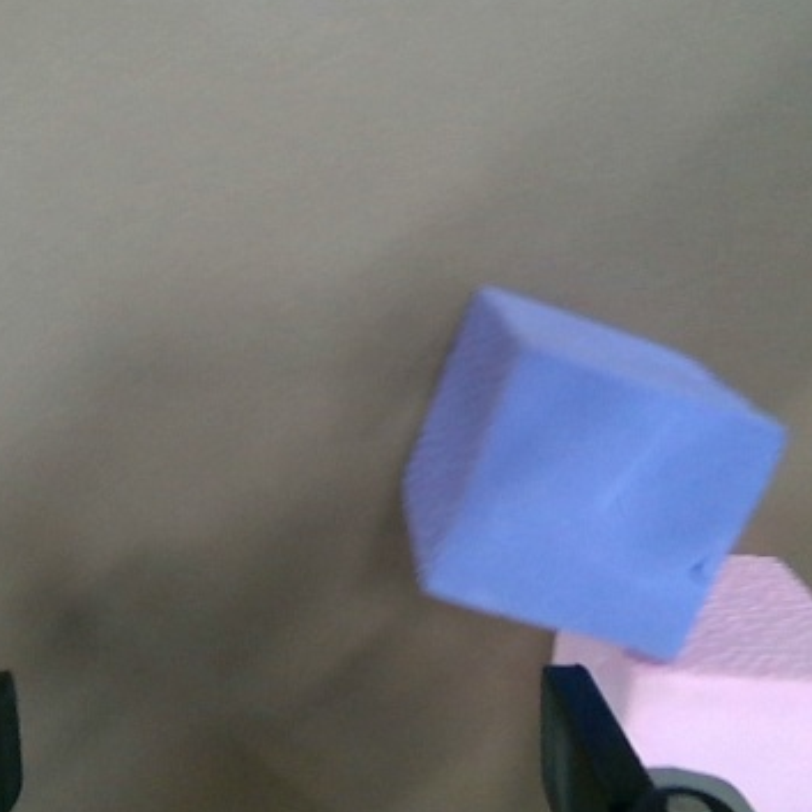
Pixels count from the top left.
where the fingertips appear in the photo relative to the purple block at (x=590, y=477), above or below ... below
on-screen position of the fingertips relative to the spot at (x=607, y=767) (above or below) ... above
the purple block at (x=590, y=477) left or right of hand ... right
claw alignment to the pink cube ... 4.2 in to the right, 0.8 in down
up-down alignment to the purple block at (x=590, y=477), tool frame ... 1.3 in up
